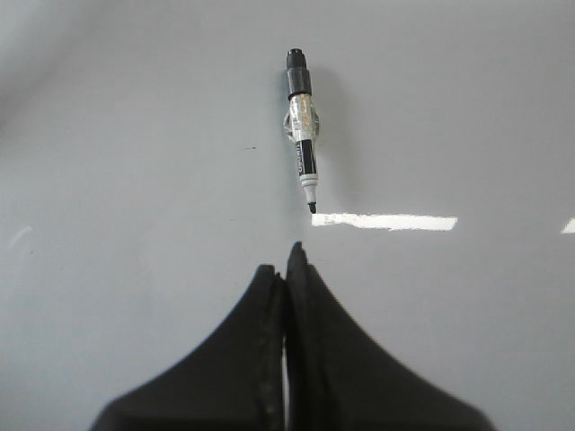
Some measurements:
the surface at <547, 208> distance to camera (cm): 36.1
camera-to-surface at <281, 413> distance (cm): 7.1
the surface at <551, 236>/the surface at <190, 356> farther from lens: surface at <551, 236>
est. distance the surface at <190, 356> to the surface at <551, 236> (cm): 36.4
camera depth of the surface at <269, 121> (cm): 36.9
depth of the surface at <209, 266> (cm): 34.9
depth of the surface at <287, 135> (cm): 36.6
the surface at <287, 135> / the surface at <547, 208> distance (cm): 22.0
